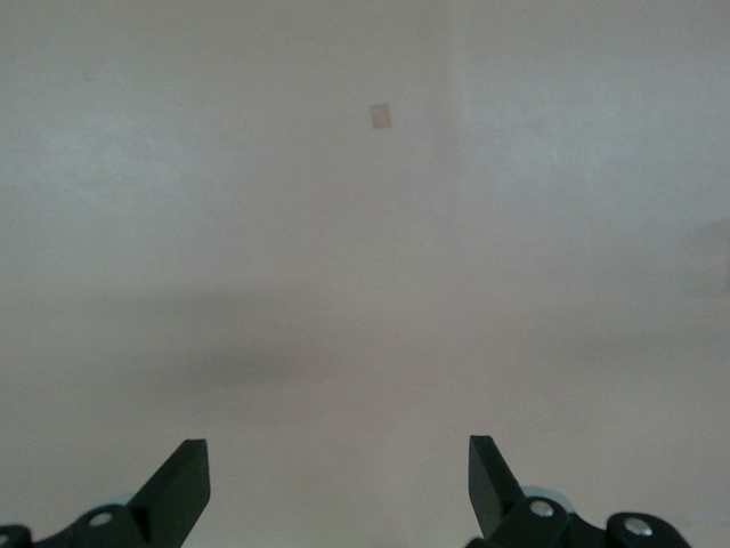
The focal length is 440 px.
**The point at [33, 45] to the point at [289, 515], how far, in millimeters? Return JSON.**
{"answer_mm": 708}

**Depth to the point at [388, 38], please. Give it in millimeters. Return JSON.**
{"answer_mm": 534}

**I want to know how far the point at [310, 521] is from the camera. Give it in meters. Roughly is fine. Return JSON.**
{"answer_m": 0.64}

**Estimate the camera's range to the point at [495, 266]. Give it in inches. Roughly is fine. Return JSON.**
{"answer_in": 23}

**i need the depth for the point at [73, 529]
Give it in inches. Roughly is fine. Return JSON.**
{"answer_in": 4}

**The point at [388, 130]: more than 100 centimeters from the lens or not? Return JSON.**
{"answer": false}

